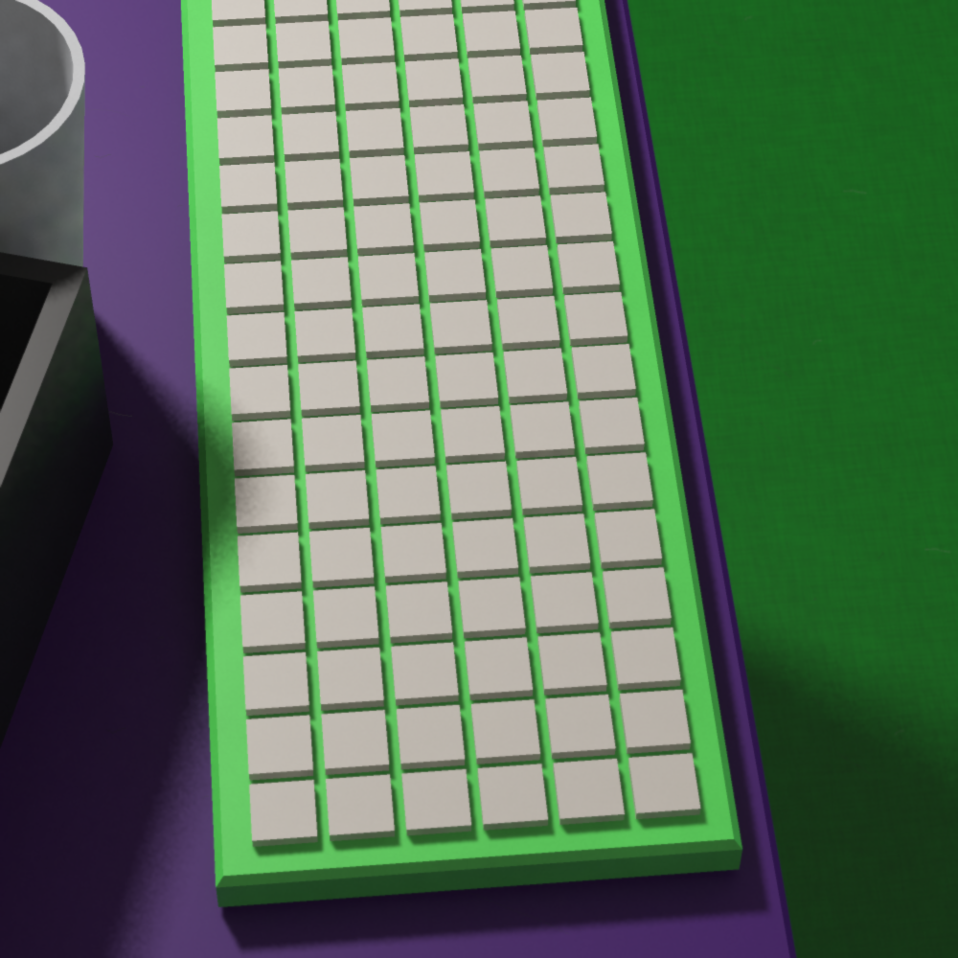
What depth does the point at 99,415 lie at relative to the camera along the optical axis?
78.5 centimetres

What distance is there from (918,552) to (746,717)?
3.480 ft

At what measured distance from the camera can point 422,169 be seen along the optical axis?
84.6cm

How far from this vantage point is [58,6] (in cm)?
90.8

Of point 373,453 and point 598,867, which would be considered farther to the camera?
point 373,453

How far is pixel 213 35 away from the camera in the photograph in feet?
2.893

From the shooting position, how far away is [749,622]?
5.788ft

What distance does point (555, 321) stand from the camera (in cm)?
81.2

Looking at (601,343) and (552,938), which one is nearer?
(552,938)

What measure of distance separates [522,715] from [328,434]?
0.338 ft

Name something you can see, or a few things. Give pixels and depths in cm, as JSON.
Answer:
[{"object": "keyboard", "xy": [437, 461], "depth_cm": 78.6}]

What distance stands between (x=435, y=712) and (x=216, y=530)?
0.083 metres

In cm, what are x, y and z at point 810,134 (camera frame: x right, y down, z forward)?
(22.9, -23.8, 200.7)

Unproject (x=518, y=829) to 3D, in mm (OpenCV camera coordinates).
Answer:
(10, 87, 719)

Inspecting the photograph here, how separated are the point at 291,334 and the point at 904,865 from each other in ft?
3.085

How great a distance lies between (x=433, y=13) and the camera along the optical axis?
888 mm

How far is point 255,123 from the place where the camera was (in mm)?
856
